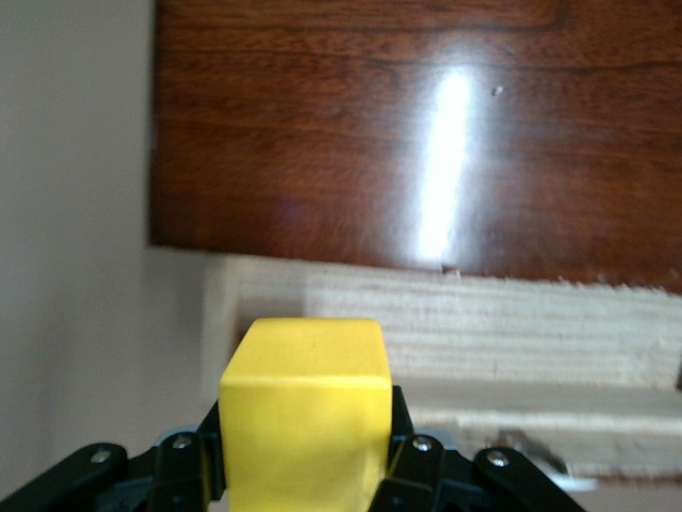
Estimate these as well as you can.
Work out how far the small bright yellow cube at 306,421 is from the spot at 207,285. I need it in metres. Straight line: 0.146 m.
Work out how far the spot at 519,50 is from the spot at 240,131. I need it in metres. Straight line: 0.105 m.
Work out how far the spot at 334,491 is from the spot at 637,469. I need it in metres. Straight line: 0.182 m.
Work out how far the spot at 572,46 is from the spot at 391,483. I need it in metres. Straight line: 0.159 m.
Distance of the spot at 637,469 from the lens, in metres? Its depth is about 0.211 m.
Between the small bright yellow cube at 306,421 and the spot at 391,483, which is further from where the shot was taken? The small bright yellow cube at 306,421 sits farther back.
